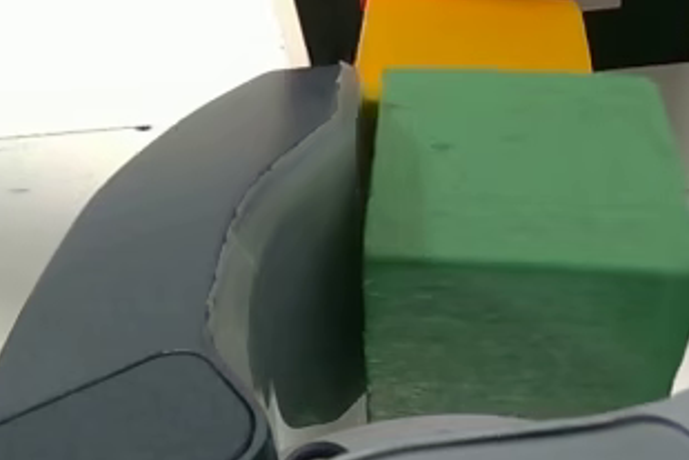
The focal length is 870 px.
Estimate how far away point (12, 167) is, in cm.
26.3
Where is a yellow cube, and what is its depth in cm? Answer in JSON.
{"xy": [423, 25], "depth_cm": 15.9}
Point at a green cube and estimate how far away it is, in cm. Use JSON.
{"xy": [536, 258], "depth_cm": 10.1}
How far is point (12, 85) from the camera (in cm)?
24.3
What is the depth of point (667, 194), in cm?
10.7
